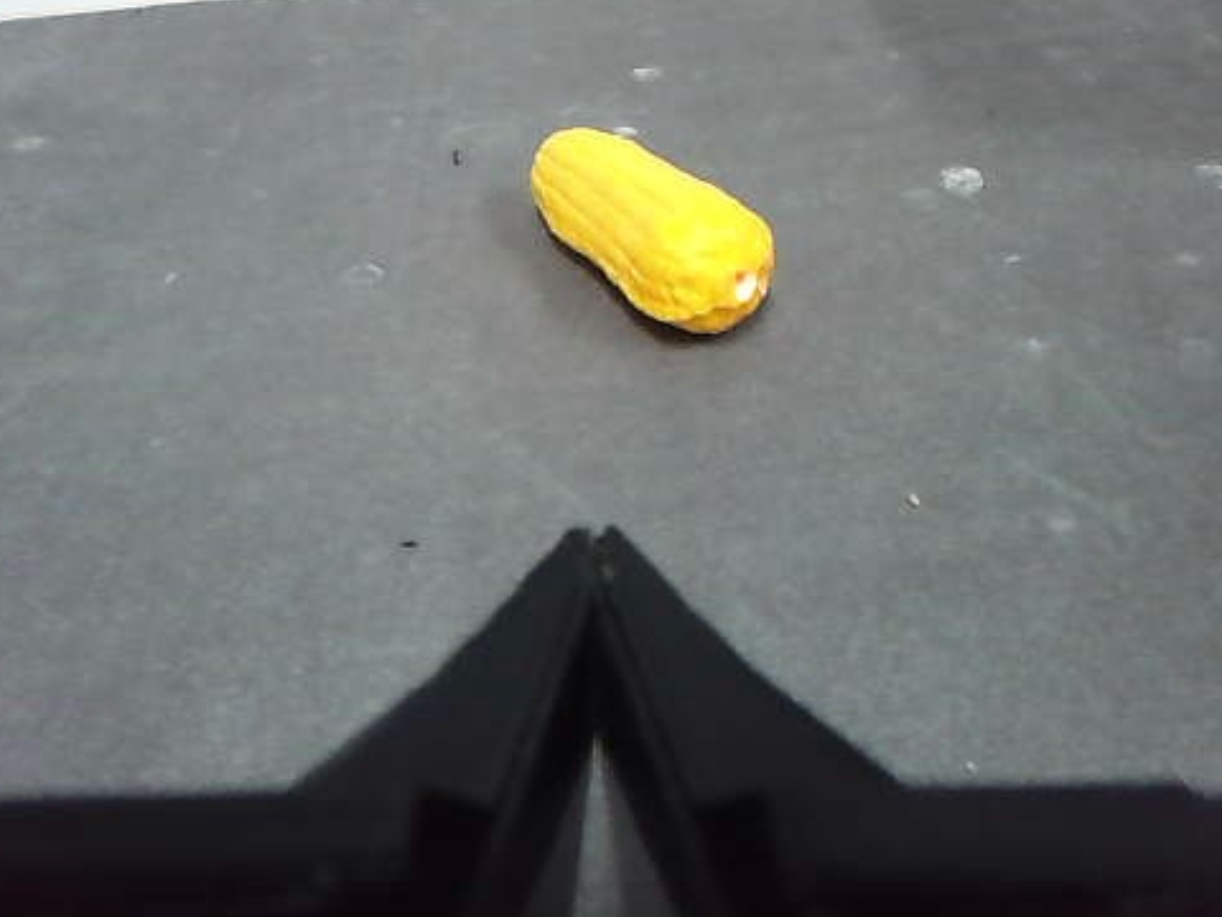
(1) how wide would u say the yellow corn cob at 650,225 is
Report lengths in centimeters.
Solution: 4.6 centimeters
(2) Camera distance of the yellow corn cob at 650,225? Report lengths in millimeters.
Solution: 364 millimeters
